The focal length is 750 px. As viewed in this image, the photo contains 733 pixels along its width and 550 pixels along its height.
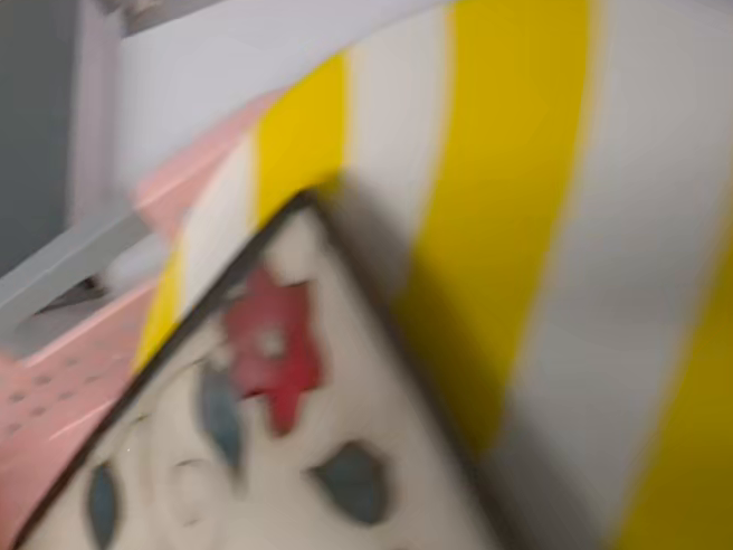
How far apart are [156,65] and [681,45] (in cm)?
29.7

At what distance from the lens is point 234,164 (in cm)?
24.8

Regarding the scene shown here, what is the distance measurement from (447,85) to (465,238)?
3.4 centimetres

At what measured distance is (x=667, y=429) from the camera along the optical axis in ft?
0.537

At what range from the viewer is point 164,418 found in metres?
0.243

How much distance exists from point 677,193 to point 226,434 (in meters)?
0.121

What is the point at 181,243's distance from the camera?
26.2 cm

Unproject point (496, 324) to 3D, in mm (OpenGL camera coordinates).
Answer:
(26, -11, -187)

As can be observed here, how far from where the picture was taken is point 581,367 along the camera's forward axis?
0.575ft

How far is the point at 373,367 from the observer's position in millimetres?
192

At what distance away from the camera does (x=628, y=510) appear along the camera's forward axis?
164 mm

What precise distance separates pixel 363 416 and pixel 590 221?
60 mm

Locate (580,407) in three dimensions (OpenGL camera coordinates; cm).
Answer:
(3.9, -2.6, -17.3)

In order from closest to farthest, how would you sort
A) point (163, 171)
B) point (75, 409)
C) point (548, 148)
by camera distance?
point (548, 148) < point (163, 171) < point (75, 409)

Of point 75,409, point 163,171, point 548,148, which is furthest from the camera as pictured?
point 75,409

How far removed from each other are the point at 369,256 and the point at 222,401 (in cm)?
5.9

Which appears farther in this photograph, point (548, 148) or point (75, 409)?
point (75, 409)

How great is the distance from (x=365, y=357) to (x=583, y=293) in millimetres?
46

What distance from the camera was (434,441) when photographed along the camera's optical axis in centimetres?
17.9

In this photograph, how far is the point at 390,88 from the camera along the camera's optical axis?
0.690ft

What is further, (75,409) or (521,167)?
(75,409)

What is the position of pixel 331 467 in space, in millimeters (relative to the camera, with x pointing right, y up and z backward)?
(-9, -46, -198)
